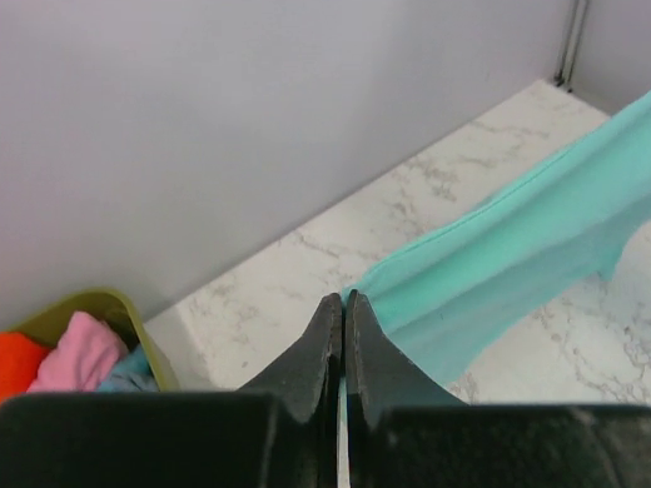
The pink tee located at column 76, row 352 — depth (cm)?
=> 61.8
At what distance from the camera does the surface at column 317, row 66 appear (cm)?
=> 69.9
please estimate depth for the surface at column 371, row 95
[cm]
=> 78.6
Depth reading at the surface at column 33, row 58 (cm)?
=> 50.9
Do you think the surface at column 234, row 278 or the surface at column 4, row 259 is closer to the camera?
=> surface at column 4, row 259
